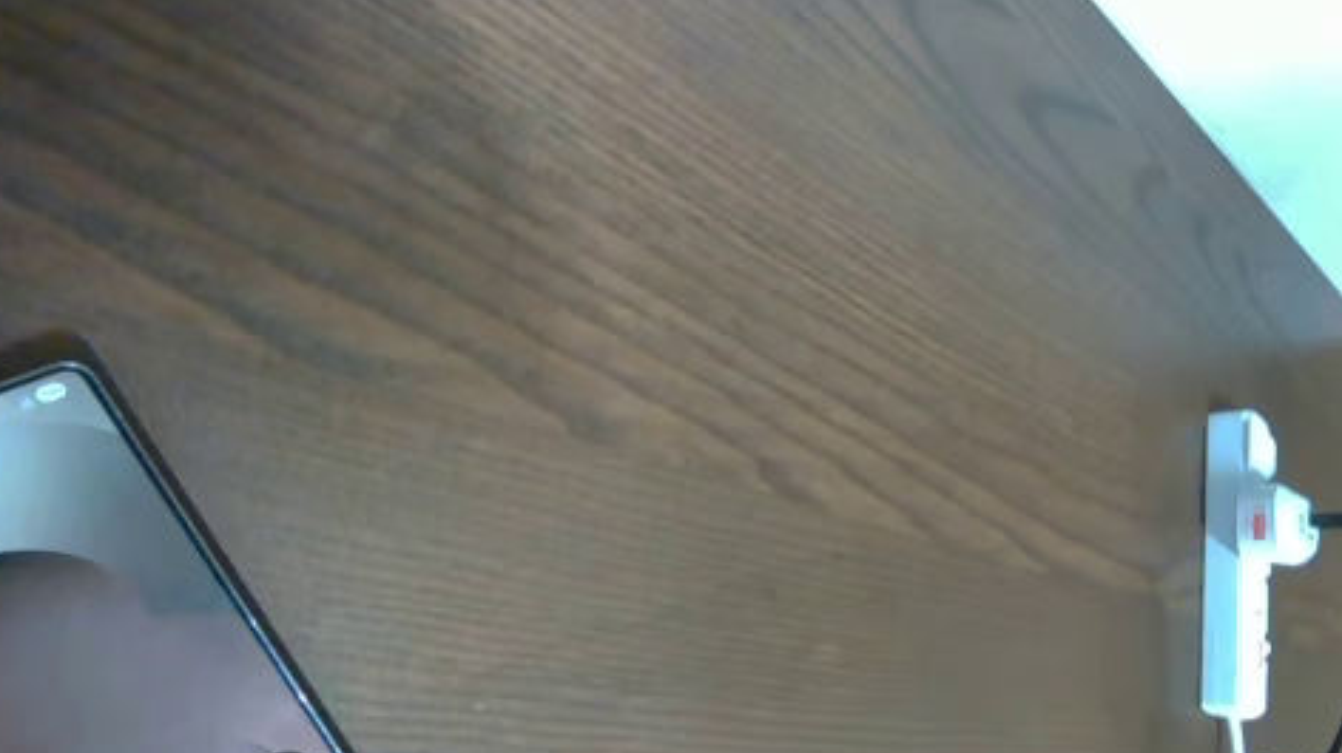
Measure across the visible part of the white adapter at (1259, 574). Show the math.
Real size ≈ 19.7 cm
Edges: (1257, 718), (1263, 422)
Size in the image = √((1263 − 1257)² + (718 − 422)²) = 296 px
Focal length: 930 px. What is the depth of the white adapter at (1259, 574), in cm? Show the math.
Depth = focal length × real size ÷ size in the image = 930 × 19.7 ÷ 296 = 61.9 cm
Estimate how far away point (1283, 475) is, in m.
0.747
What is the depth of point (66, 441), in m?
0.188
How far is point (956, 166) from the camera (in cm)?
44.1
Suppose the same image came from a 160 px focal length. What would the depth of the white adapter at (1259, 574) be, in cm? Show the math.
Depth = focal length × real size ÷ size in the image = 160 × 19.7 ÷ 296 = 10.6 cm
